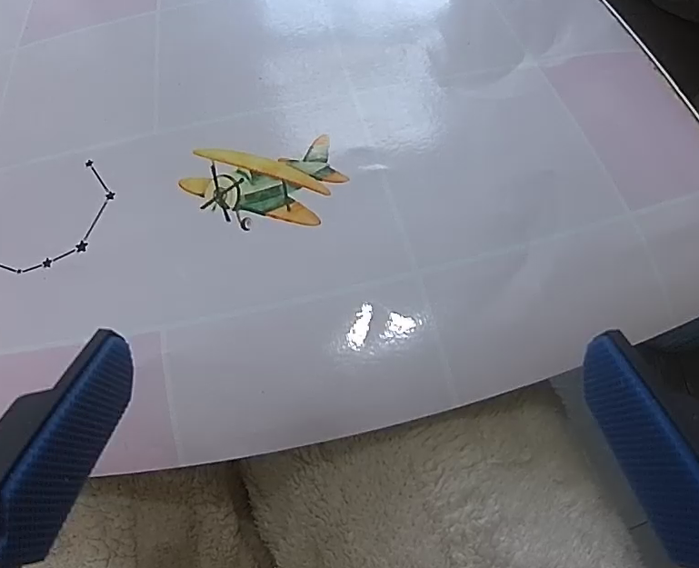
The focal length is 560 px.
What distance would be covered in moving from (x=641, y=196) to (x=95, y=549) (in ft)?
0.90

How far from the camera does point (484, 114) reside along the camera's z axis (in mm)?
249

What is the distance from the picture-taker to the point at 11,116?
0.26 metres

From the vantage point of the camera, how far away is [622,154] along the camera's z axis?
0.779 ft

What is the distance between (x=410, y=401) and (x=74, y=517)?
138 mm

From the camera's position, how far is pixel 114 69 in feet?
0.88

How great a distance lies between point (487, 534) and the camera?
19.2 cm

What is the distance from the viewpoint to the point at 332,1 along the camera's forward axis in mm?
290

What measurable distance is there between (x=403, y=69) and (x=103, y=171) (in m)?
0.15

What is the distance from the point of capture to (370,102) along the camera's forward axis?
9.96 inches

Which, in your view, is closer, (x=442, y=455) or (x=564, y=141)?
(x=442, y=455)

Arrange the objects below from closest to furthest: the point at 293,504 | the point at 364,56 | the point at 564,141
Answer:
the point at 293,504
the point at 564,141
the point at 364,56

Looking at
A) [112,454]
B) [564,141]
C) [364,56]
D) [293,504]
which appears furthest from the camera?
[364,56]

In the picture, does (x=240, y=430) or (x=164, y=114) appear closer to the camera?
(x=240, y=430)

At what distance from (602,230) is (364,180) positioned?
10.4 cm

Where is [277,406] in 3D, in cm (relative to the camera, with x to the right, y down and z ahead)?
(-2.5, 4.3, 19.2)

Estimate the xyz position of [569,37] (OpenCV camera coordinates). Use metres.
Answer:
(0.125, -0.134, 0.274)

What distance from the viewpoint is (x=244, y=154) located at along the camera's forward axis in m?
0.24

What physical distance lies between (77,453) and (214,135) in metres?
0.19

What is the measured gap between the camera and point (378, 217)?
224mm

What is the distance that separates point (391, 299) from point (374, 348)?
0.067 feet

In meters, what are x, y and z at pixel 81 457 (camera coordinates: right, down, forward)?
(-0.047, 0.033, 0.088)

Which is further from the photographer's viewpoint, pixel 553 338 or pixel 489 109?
pixel 489 109
